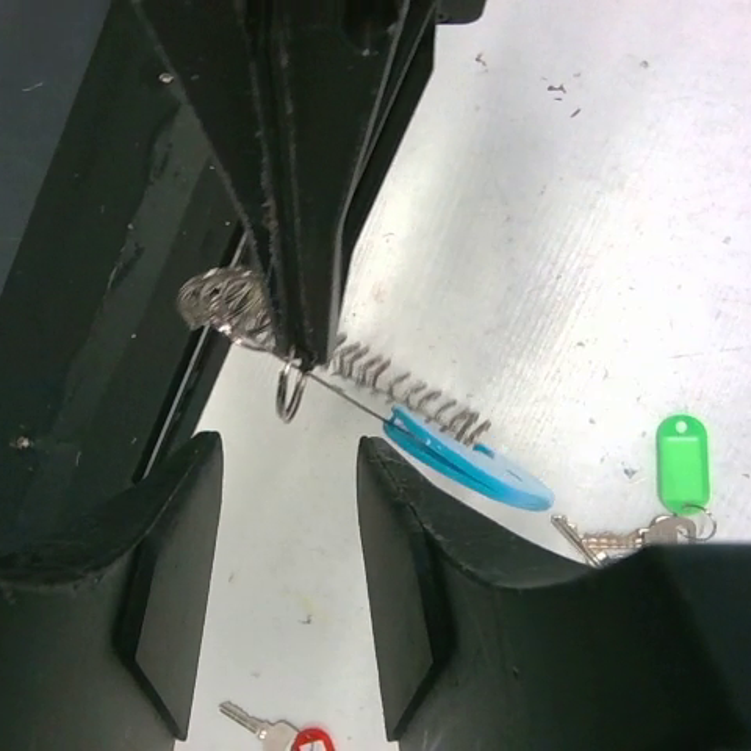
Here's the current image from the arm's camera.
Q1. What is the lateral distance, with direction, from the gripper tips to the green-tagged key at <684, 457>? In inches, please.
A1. For the green-tagged key at <684, 457>: 7.6 inches right.

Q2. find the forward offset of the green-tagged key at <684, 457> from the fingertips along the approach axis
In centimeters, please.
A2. About 8.1 centimeters.

